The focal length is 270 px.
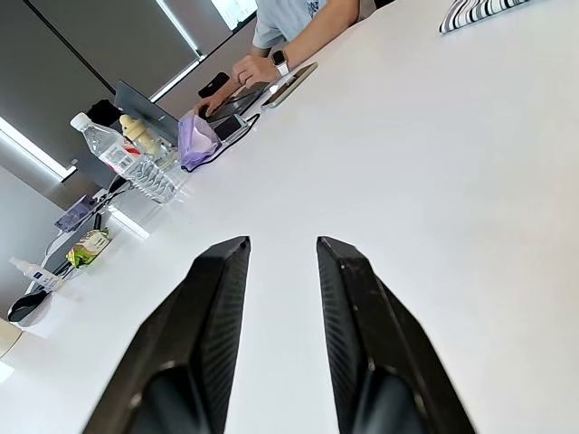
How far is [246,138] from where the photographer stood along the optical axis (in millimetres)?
599

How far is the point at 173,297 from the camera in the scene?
0.064 m

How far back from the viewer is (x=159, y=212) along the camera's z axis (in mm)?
592

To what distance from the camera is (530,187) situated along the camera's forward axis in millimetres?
165

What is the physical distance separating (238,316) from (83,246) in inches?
28.05

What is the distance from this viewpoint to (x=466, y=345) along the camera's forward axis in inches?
5.07

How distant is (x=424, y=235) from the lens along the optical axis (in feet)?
0.600

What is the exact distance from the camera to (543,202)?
0.155m

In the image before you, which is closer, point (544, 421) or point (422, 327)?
point (422, 327)

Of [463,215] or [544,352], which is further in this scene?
[463,215]

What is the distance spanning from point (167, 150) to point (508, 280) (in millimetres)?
919

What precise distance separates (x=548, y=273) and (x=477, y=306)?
1.39 inches

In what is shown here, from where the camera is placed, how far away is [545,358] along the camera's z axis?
11.1cm

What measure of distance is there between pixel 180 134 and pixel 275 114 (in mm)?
241

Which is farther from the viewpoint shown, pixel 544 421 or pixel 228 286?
pixel 544 421

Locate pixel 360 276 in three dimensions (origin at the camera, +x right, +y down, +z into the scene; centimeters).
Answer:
(1.7, 1.1, 6.9)

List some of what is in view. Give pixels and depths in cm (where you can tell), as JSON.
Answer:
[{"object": "purple pouch", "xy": [197, 142], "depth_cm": 63.3}, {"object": "laptop", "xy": [144, 108], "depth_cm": 75.4}, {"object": "water bottle", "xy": [123, 161]}]

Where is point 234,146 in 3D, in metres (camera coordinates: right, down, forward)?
(-0.128, -0.193, 0.611)
